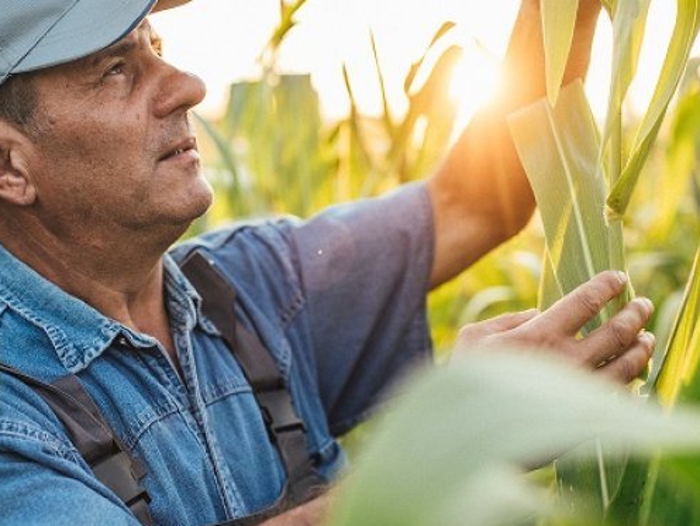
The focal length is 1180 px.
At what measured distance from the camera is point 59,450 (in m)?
1.03

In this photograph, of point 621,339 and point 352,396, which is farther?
point 352,396

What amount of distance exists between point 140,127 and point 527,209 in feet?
1.64

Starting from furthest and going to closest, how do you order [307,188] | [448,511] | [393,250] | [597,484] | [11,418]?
[307,188] > [393,250] > [11,418] > [597,484] > [448,511]

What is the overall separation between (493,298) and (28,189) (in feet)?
3.10

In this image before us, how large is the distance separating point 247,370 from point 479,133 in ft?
1.34

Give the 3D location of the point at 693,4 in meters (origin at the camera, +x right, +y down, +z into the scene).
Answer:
(0.21, -0.16, 0.75)

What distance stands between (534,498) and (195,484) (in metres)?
0.89

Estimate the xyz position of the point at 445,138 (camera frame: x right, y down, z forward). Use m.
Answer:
(0.15, -0.20, 1.90)

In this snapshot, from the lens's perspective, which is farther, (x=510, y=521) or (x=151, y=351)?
(x=151, y=351)

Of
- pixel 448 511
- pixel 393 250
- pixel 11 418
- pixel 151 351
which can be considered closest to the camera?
pixel 448 511

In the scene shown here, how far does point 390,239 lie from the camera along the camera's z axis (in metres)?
1.46

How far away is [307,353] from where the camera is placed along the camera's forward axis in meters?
1.44

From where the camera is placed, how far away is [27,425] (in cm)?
102

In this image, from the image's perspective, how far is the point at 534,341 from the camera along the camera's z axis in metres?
0.79

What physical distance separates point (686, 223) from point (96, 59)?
5.01 feet

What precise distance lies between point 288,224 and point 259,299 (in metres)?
0.12

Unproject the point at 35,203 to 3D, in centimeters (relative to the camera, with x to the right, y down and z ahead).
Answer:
(-35, -7, 129)

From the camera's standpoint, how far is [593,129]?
0.91 m

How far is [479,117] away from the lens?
1445 millimetres

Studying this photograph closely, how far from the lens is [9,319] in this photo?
1181 millimetres

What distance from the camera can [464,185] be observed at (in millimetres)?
1477

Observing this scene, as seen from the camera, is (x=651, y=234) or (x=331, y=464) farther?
(x=651, y=234)
